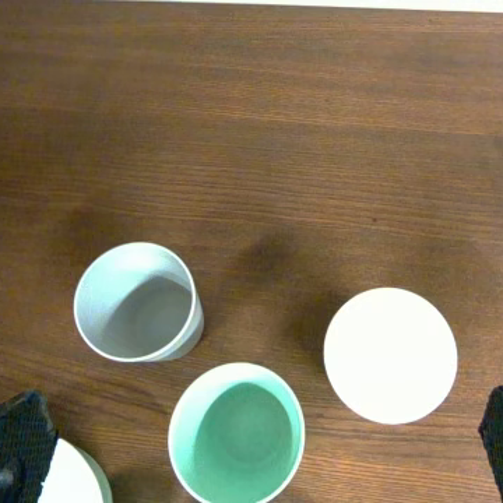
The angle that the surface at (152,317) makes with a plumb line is 82°.
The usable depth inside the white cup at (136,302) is 0.084 m.
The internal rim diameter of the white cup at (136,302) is 0.073 m.
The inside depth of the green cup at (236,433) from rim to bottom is 0.080 m.
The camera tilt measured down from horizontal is 68°.
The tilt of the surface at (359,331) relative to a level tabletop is 1°.
